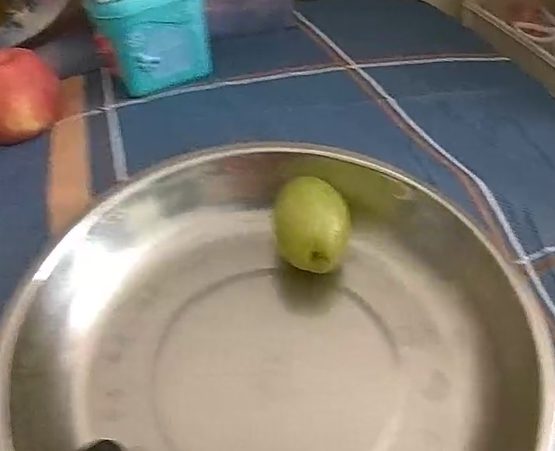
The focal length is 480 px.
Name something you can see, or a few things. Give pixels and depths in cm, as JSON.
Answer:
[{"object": "teal box", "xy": [154, 32], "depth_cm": 32.8}, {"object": "small green fruit", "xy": [310, 223], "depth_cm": 22.3}]

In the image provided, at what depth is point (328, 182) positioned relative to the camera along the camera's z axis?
25.3cm

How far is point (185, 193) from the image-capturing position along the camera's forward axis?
0.247 meters

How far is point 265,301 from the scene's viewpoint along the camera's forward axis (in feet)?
0.743

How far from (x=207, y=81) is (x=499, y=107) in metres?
0.238

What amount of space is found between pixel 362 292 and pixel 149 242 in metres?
0.110

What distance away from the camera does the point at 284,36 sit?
43.6 cm

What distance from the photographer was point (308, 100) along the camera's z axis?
0.346 meters

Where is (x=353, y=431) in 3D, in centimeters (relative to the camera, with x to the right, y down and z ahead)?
(3.4, 8.2, 18.2)

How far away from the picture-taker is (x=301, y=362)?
0.669 feet

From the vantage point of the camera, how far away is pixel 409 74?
38.5 centimetres

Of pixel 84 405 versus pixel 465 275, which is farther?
pixel 465 275

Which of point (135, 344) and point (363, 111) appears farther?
point (363, 111)

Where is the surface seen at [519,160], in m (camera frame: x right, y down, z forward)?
(0.174, -0.056, 0.309)

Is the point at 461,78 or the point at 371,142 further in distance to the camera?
the point at 461,78

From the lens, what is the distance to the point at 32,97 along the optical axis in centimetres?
30.8

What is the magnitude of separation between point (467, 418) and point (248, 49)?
347mm

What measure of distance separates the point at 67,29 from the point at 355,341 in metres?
0.358
